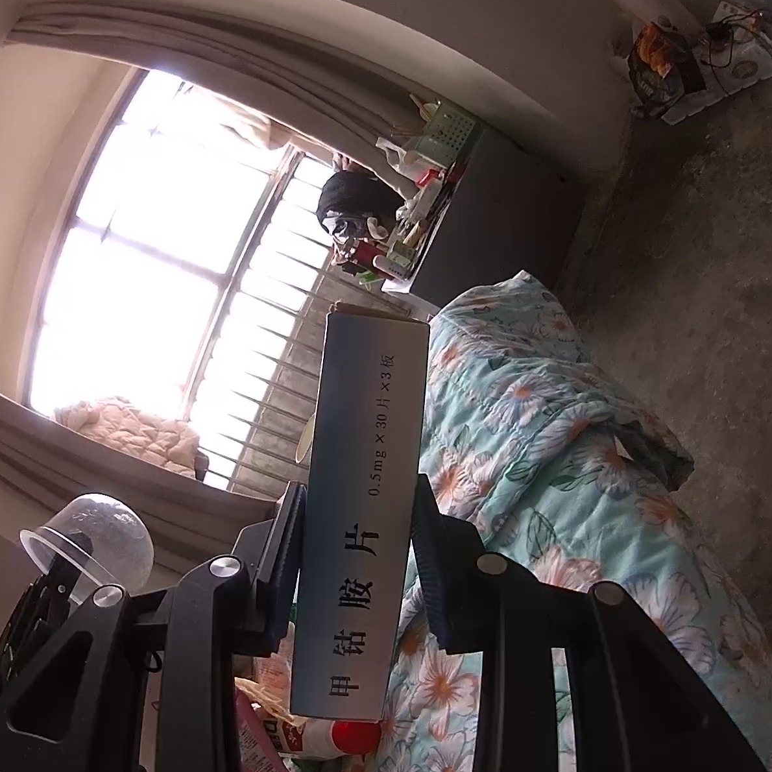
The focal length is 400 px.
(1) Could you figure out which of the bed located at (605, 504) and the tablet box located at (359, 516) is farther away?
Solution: bed
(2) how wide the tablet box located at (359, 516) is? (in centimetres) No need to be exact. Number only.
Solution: 3
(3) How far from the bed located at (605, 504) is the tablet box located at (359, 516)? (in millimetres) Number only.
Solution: 163
